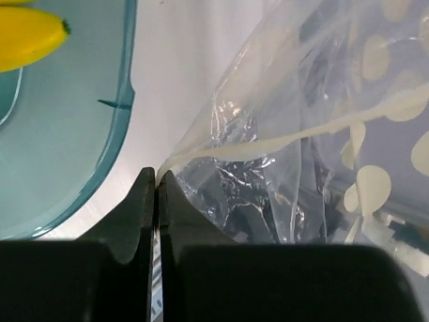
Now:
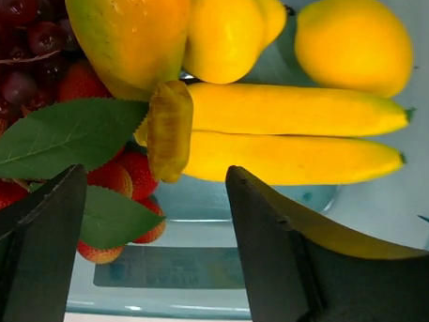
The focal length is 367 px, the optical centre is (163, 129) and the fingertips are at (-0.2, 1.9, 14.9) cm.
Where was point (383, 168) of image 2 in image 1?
[45, 42]
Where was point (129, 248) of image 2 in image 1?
out of view
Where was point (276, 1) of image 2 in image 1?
out of view
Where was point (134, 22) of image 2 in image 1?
out of view
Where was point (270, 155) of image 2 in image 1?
out of view
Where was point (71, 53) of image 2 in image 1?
out of view
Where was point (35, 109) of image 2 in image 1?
out of view
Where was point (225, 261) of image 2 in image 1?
out of view
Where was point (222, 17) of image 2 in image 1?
out of view
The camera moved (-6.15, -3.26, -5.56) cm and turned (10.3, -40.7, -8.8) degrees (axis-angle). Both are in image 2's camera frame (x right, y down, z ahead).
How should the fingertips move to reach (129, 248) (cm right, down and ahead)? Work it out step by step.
In image 1: out of view, so can't triangulate
Depth ≈ 28.8 cm
Right of the camera = (x − centre x) × depth / focal length = (129 − 163) × 28.8 / 367 = -2.7 cm
Down from the camera = (y − centre y) × depth / focal length = (248 − 129) × 28.8 / 367 = 9.3 cm
From the fingertips = (right, down, depth) − fingertips = (-2.7, 9.3, 28.8) − (-0.2, 1.9, 14.9) = (-2.5, 7.4, 13.9) cm
Between the fingers? no
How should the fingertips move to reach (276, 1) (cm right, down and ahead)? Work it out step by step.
In image 1: out of view, so can't triangulate
Depth ≈ 25.4 cm
Right of the camera = (x − centre x) × depth / focal length = (276 − 163) × 25.4 / 367 = 7.8 cm
Down from the camera = (y − centre y) × depth / focal length = (1 − 129) × 25.4 / 367 = -8.9 cm
From the fingertips = (right, down, depth) − fingertips = (7.8, -8.9, 25.4) − (-0.2, 1.9, 14.9) = (8.0, -10.8, 10.5) cm
Between the fingers? no
